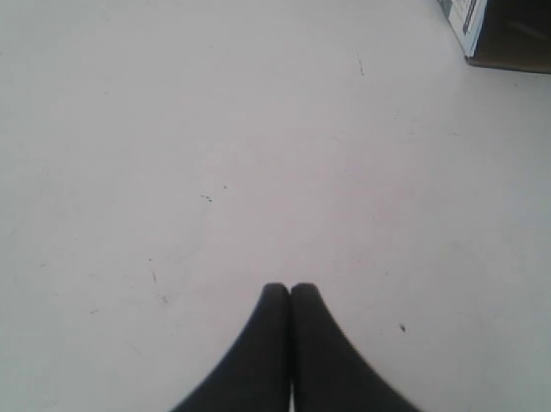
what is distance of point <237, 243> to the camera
291 mm
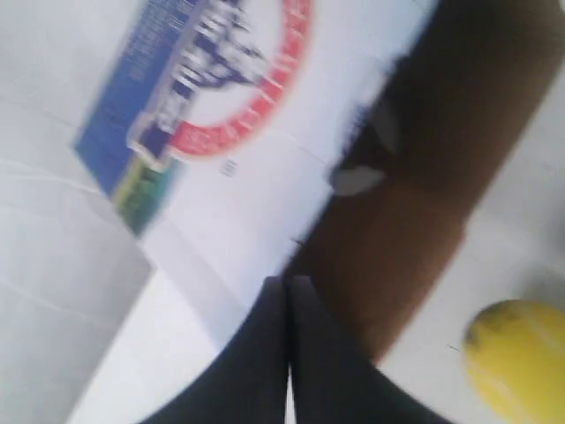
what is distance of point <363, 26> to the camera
197 mm
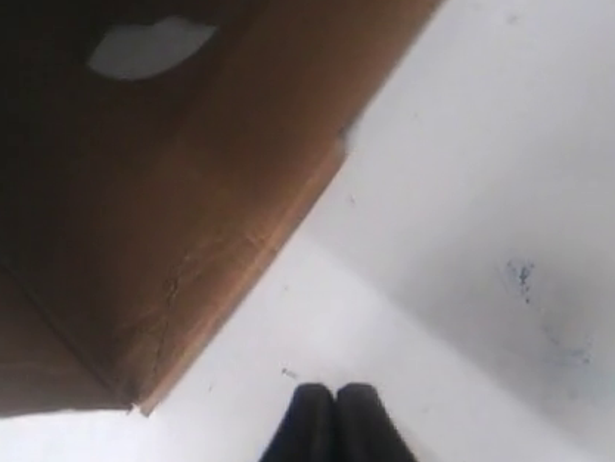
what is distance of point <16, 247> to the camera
266 mm
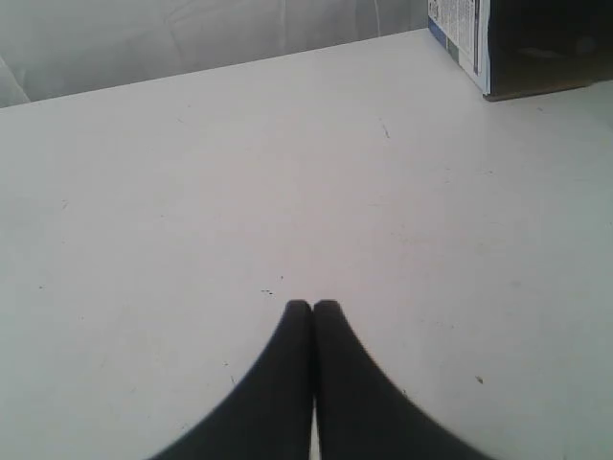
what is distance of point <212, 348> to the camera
298 mm
